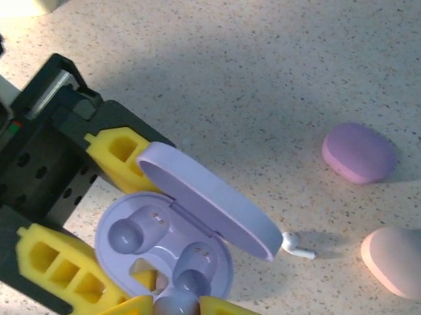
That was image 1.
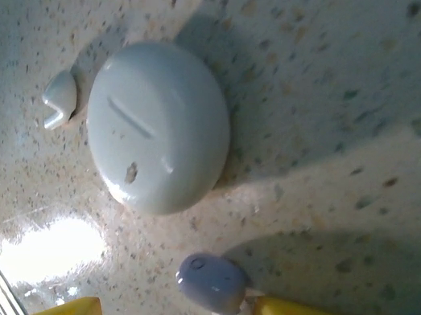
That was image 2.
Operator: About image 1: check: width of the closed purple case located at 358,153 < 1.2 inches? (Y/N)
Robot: N
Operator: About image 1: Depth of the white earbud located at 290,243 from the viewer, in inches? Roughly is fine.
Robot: 11 inches
